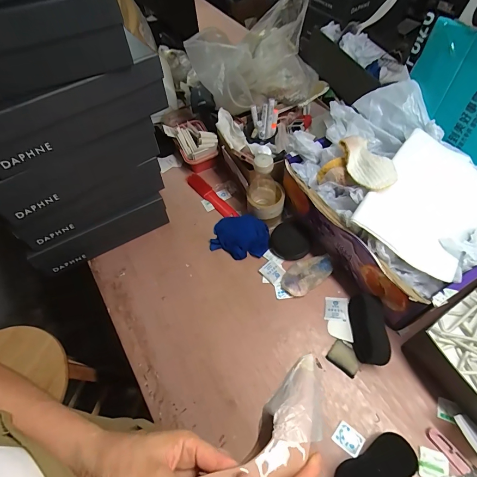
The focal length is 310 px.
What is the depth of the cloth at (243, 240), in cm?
72.9
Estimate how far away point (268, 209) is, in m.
0.687
